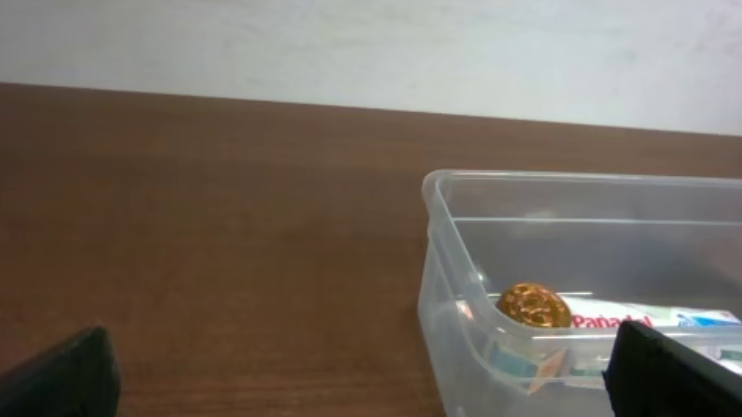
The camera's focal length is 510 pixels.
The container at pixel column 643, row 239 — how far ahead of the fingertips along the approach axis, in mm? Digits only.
234
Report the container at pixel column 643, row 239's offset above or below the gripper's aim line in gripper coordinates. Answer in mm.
down 132
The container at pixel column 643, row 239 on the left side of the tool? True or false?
false
